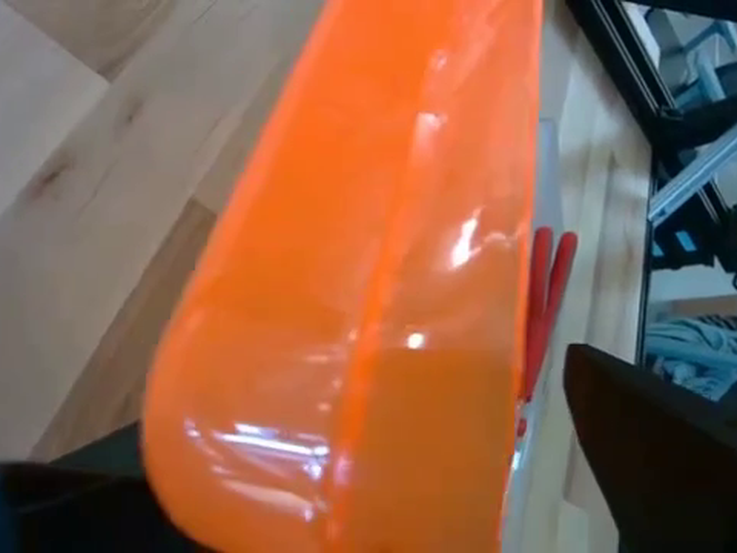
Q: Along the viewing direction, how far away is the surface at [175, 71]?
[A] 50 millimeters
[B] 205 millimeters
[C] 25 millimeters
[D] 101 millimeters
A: [B]
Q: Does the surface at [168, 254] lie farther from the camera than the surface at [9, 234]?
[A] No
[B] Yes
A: [B]
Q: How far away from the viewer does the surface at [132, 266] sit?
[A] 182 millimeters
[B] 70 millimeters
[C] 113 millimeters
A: [A]
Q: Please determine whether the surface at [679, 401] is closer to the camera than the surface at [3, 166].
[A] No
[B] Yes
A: [B]
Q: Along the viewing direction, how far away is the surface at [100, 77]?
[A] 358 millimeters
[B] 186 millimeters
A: [B]
